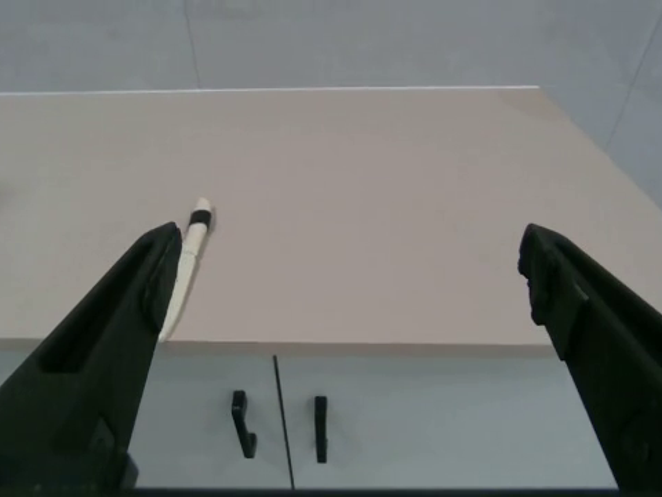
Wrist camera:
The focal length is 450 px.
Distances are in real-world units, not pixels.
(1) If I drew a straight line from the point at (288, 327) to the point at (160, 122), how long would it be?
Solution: Just about 40.6 centimeters.
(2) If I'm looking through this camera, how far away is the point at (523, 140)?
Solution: That's 58.0 centimeters.
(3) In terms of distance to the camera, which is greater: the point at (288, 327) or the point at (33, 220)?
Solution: The more distant is the point at (33, 220).
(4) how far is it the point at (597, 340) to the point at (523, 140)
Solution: roughly 55.1 centimeters
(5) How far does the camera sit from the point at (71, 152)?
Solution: The camera is 56.2 centimeters from the point at (71, 152).
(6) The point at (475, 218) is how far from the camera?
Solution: It's about 46.4 centimeters away.
